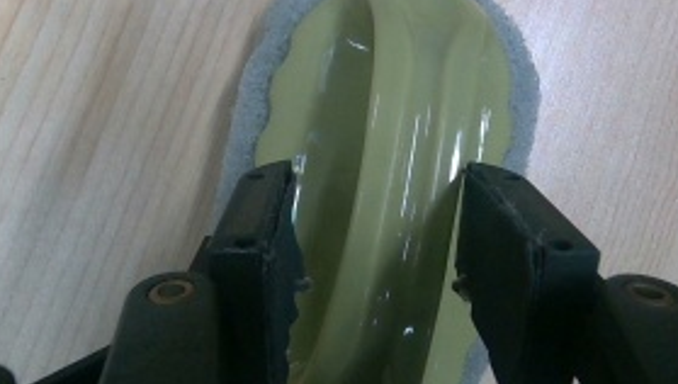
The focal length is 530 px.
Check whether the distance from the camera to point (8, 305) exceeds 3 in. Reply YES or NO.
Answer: YES.
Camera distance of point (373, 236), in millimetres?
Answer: 98 mm.
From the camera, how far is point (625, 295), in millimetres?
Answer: 69 mm.
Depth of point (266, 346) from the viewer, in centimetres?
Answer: 7.6 cm.
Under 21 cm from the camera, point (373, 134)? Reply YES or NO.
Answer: YES.
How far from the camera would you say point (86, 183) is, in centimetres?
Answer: 15.0 cm.
